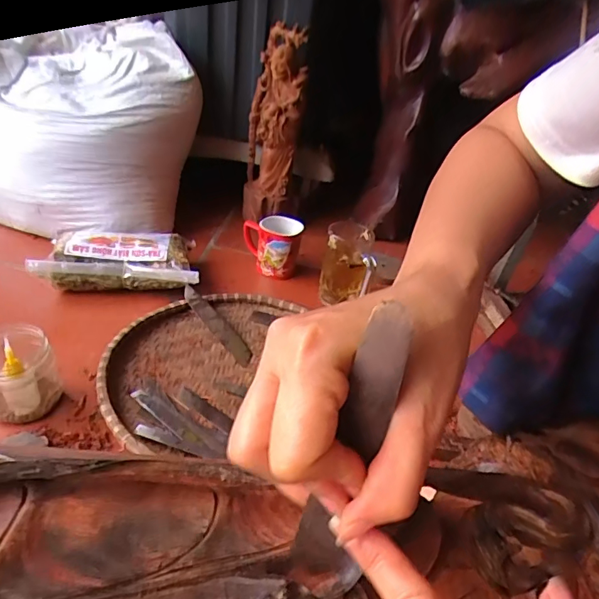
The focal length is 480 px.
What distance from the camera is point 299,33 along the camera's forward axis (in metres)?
0.832

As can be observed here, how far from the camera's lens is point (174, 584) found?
0.645ft

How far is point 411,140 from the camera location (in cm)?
93.8

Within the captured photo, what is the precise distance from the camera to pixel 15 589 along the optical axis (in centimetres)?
18.2

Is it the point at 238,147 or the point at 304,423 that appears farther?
the point at 238,147

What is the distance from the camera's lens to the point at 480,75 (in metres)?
0.850

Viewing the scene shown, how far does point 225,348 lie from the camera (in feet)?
2.198

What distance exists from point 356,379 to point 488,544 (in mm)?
116

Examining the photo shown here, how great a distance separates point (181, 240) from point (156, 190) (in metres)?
0.166

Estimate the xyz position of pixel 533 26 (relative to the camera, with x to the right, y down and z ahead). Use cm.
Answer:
(38.9, -45.4, 79.6)

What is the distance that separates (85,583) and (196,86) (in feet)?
2.981

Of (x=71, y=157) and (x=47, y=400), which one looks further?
(x=71, y=157)

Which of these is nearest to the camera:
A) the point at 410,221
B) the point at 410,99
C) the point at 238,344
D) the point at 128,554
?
the point at 128,554

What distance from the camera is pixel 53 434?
51.8 cm

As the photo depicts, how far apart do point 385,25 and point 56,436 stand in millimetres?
874

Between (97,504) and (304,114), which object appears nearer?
(97,504)

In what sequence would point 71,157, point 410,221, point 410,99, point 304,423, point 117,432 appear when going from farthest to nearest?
point 410,221
point 410,99
point 71,157
point 117,432
point 304,423

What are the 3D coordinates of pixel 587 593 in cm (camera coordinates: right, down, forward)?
(14.5, 14.8, 24.0)

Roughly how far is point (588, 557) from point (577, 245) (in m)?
0.163

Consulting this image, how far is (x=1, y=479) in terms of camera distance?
0.663ft

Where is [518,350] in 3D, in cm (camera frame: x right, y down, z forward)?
(13.8, 3.2, 30.2)

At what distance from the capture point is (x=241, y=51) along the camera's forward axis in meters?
0.842

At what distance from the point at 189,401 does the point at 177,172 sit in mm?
558
